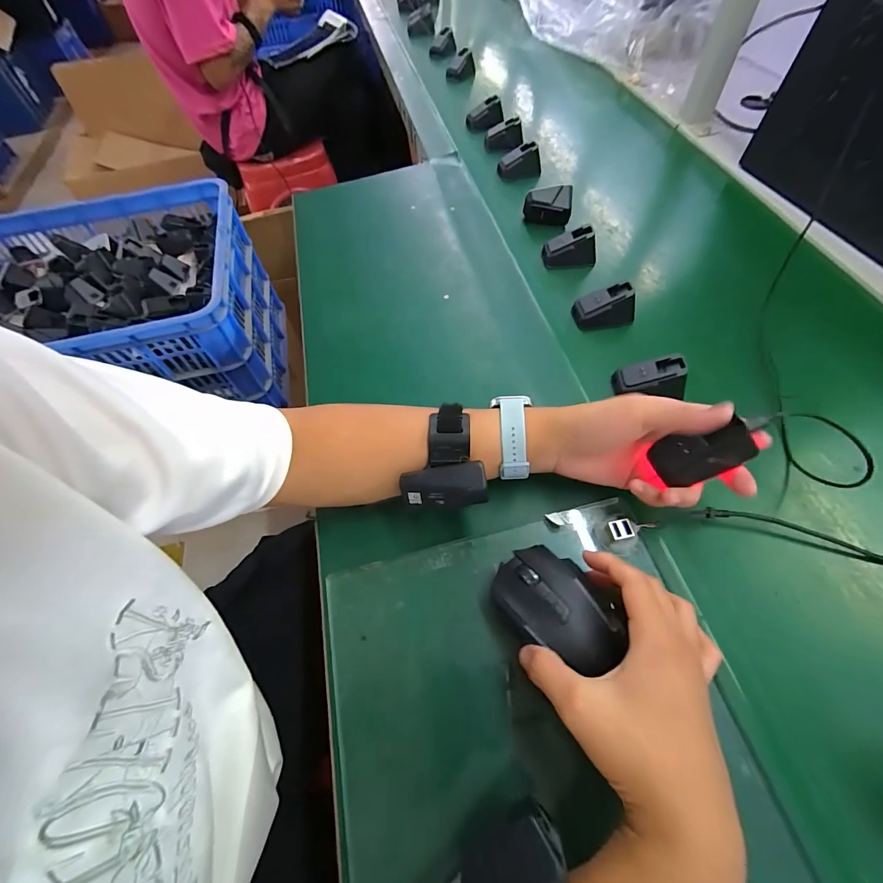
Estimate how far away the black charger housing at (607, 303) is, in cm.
47.1
